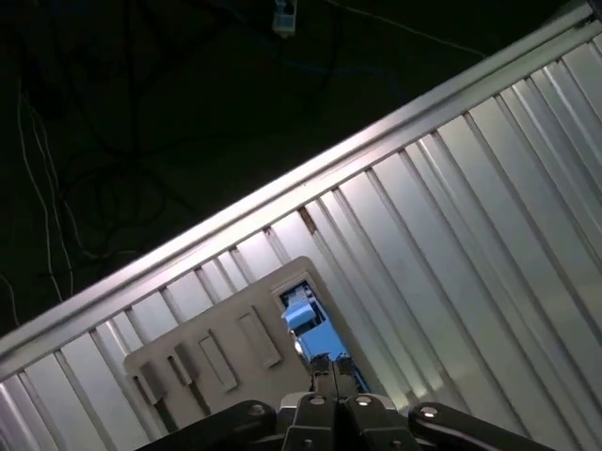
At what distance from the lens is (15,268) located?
1.21m

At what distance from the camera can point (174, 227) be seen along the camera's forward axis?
120.4cm

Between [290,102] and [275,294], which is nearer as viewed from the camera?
[275,294]

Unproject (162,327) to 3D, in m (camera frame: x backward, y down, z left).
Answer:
(-0.365, 0.096, 0.136)

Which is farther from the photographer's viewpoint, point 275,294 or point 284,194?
point 284,194

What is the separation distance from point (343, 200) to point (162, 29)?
1140mm

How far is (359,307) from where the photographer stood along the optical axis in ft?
1.23

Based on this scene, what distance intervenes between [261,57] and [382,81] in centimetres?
40.2

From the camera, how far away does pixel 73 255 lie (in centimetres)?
120.7

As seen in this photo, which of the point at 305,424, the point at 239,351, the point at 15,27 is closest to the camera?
the point at 305,424

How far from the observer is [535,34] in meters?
0.39

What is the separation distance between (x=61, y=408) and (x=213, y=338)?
166mm

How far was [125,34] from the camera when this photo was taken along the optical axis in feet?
3.87

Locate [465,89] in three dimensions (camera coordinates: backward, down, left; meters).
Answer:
(-0.386, -0.147, -0.172)

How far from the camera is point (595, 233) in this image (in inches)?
15.12

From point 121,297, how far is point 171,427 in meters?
0.13

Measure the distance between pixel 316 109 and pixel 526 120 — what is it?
2.920ft

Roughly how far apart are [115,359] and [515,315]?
0.41m

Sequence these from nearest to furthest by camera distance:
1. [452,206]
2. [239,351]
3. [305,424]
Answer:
[305,424], [239,351], [452,206]

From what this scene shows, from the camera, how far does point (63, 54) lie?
3.939 feet

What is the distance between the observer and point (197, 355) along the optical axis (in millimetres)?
353

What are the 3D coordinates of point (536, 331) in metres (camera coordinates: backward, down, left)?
(-0.377, 0.104, -0.241)

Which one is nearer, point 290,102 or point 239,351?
point 239,351
